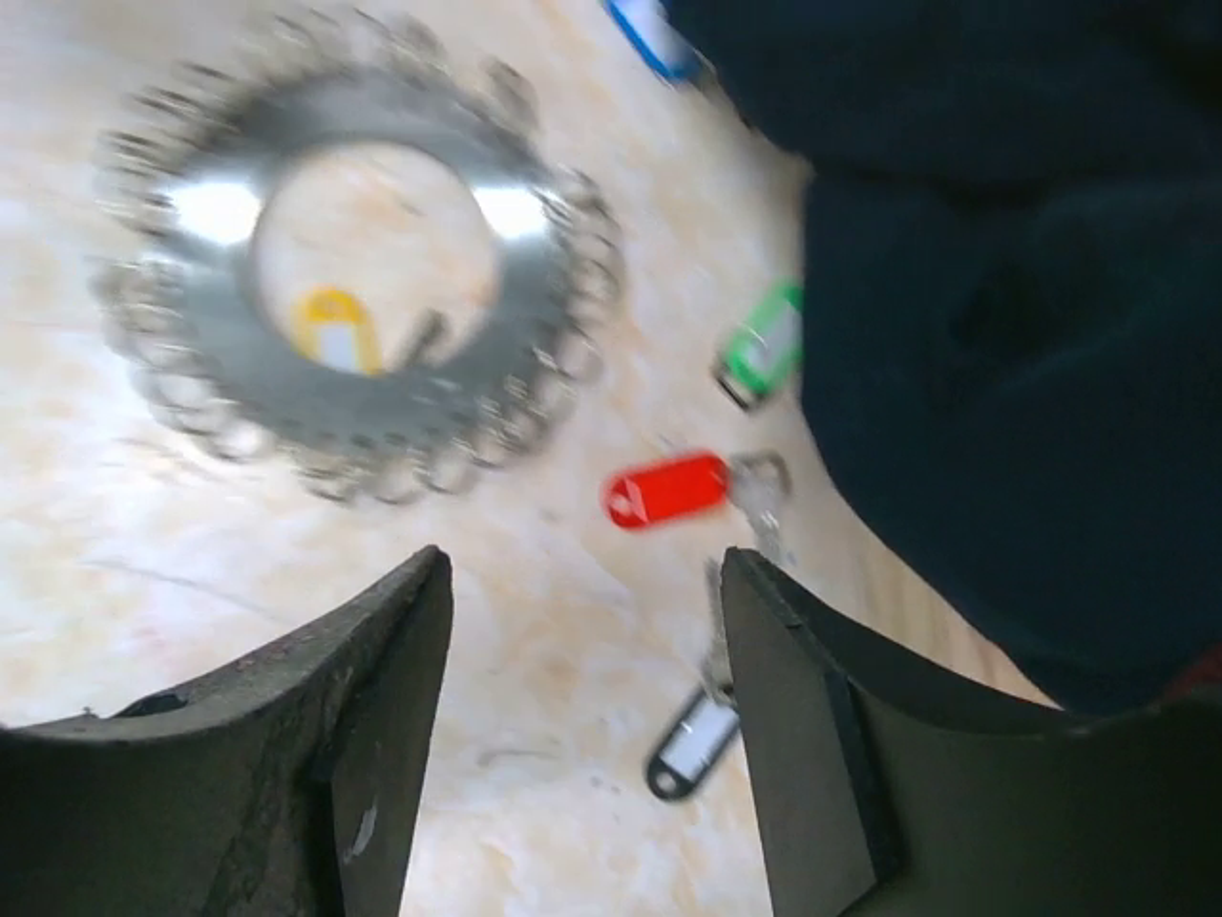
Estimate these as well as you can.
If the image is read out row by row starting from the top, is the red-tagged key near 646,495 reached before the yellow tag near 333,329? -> no
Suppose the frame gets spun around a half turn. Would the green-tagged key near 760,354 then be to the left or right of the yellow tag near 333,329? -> left
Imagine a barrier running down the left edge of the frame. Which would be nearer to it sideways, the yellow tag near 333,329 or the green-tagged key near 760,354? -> the yellow tag
